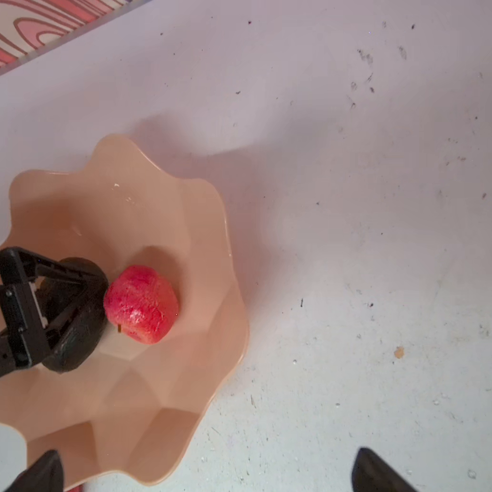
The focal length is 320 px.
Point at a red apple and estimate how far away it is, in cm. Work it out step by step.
Location: (140, 300)
Opposite edges: (113, 282), (171, 326)
Size in pixels = sqrt((171 - 113)^2 + (326 - 282)^2) = 73 px
Actual size ≈ 5.8 cm
Depth = focal length * actual size / size in pixels = 320 * 5.8 / 73 = 25.4 cm
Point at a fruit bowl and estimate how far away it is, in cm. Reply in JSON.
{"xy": [117, 413], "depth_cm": 27.0}
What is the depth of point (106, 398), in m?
0.286
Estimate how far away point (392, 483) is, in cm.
7.6
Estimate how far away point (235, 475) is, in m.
0.250
